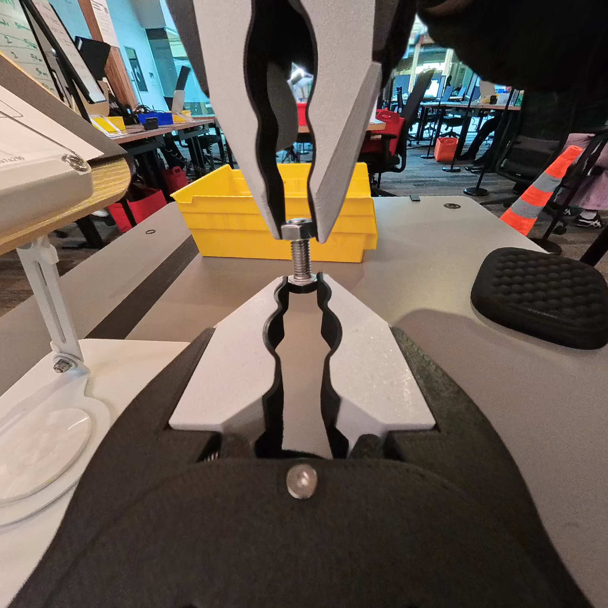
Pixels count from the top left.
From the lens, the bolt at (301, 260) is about 12.6 cm away.
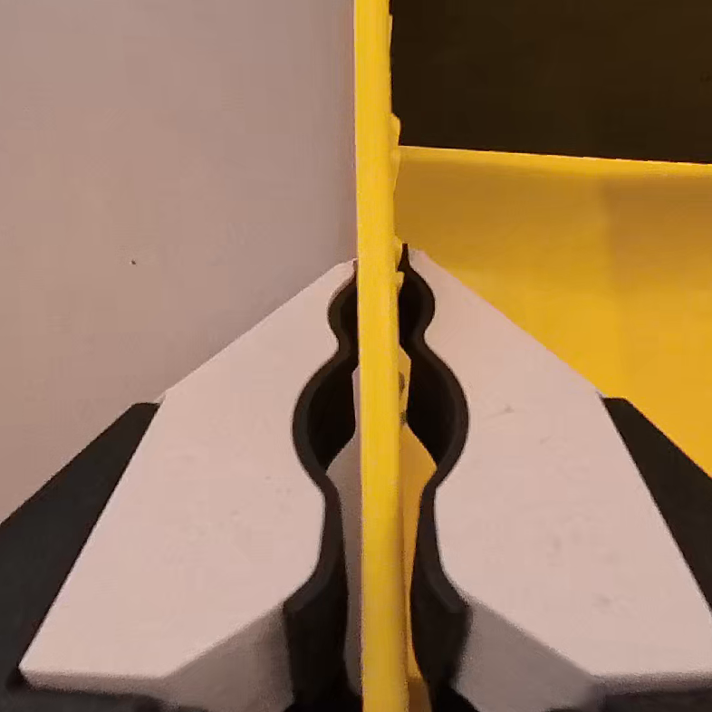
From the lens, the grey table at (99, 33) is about 22.9 cm away.
